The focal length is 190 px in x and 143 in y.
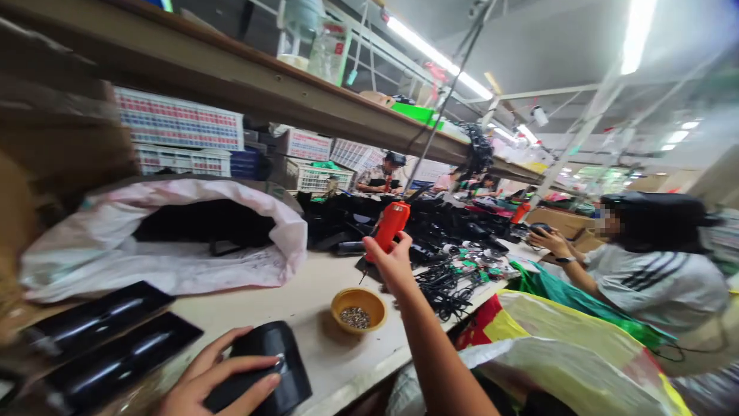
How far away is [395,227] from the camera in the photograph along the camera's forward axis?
13.80 inches

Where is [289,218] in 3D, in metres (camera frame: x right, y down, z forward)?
(-0.186, 0.032, 0.435)

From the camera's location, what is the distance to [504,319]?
1.536 ft

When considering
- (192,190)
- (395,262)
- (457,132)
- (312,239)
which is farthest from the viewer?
(457,132)

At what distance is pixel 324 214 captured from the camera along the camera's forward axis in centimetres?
76.9

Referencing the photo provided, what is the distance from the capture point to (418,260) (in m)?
0.645

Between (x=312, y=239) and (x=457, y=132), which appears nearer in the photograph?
(x=312, y=239)

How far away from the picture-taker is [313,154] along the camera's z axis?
2577 mm

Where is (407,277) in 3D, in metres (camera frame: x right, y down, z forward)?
(0.057, 0.139, 0.289)

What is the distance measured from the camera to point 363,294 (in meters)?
0.458

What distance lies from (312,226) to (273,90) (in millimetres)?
509

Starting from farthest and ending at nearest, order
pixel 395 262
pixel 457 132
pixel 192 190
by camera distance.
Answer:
pixel 457 132 → pixel 192 190 → pixel 395 262

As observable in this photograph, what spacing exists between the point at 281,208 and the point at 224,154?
144.1 centimetres

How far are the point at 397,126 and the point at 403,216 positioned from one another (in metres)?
0.261

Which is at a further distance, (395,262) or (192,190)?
(192,190)

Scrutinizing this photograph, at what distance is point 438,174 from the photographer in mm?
3374

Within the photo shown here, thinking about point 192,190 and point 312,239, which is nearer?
point 192,190

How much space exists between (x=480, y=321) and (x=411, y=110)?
2.512ft

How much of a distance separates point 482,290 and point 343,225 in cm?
50.4

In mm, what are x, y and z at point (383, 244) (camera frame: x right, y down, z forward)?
(26, 92, 367)

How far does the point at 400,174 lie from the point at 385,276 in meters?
1.726

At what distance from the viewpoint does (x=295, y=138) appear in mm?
2310

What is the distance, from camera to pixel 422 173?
9.826 ft
